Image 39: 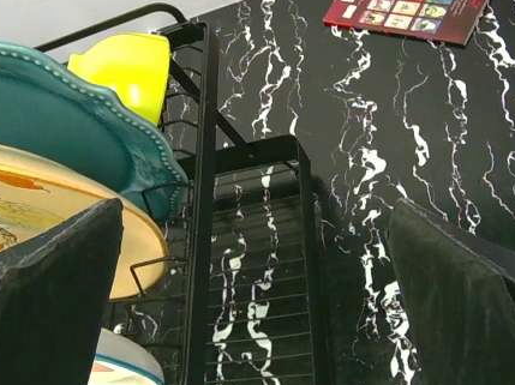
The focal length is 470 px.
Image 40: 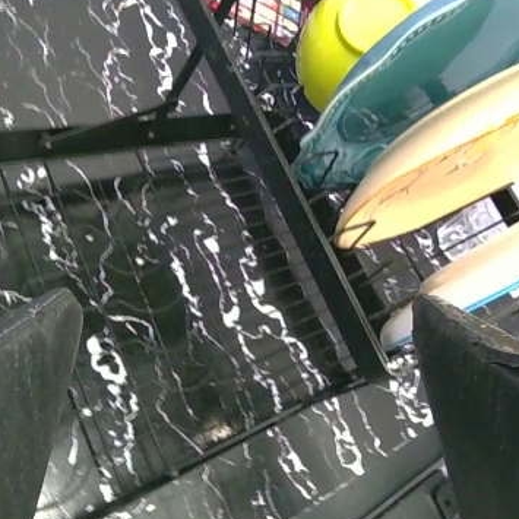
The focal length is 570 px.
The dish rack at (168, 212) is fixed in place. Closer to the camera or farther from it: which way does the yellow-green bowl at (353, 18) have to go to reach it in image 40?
farther

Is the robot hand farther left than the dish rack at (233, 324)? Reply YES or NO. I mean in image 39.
NO

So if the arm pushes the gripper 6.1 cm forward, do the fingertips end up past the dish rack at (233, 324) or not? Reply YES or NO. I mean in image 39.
NO

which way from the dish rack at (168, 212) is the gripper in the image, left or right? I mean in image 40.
right

